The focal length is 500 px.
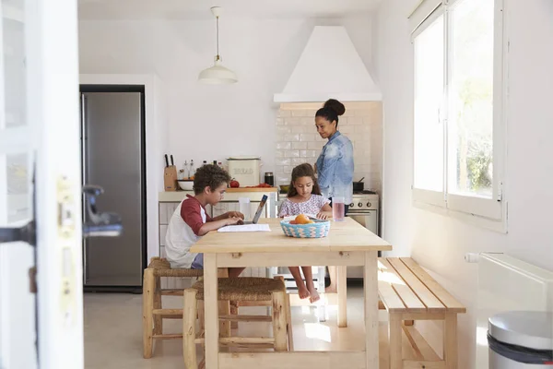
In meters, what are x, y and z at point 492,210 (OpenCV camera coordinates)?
(0.93, 0.11, 2.15)

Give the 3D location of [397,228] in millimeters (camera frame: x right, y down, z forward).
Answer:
(999, 361, 4102)

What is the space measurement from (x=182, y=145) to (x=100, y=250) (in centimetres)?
139

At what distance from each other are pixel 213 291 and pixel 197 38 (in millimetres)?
3633

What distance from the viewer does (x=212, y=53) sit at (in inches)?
209

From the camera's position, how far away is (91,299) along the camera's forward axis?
4508mm

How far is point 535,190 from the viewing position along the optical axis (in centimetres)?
180

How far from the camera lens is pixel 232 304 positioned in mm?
3648

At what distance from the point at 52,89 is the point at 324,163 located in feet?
11.8

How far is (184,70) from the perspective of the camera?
17.4 feet

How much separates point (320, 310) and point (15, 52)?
10.7 feet

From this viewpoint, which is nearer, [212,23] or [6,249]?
[6,249]

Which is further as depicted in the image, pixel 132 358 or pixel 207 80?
pixel 207 80

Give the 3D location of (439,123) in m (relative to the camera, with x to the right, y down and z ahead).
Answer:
(1.01, -0.38, 3.08)

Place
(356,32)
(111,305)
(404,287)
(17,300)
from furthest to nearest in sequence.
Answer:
(356,32)
(111,305)
(404,287)
(17,300)

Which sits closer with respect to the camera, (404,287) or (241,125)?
(404,287)

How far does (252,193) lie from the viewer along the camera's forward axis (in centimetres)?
468

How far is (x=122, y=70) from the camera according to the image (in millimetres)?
5250

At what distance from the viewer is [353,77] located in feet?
16.0

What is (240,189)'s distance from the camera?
15.3 feet

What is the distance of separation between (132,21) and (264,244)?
3877 mm

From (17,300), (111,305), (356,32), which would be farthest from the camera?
(356,32)

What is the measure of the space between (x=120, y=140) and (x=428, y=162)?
9.18 feet
